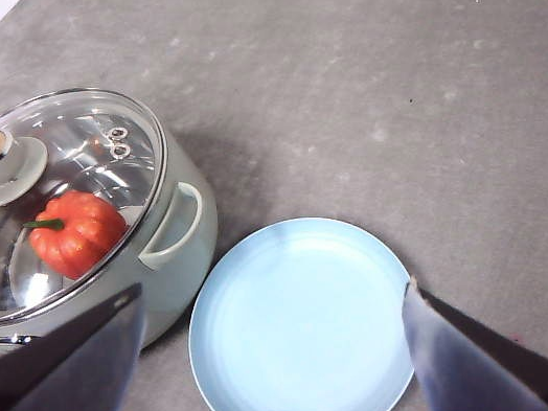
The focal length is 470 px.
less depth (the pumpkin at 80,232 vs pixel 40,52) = the pumpkin at 80,232
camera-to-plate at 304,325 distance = 0.417 meters
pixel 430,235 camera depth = 0.433 meters
